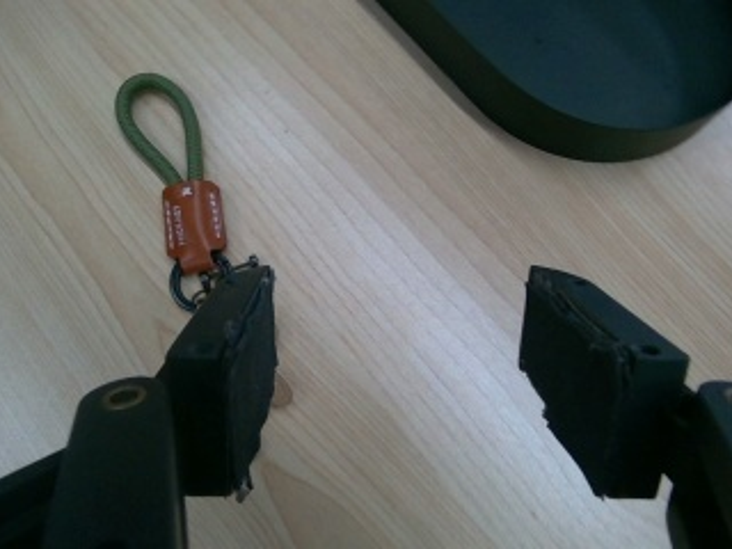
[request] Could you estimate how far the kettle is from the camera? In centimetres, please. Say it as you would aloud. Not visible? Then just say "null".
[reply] null
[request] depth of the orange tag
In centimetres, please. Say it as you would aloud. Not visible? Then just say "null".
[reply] Twenty-one centimetres
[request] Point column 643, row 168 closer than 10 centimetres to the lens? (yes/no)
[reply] No
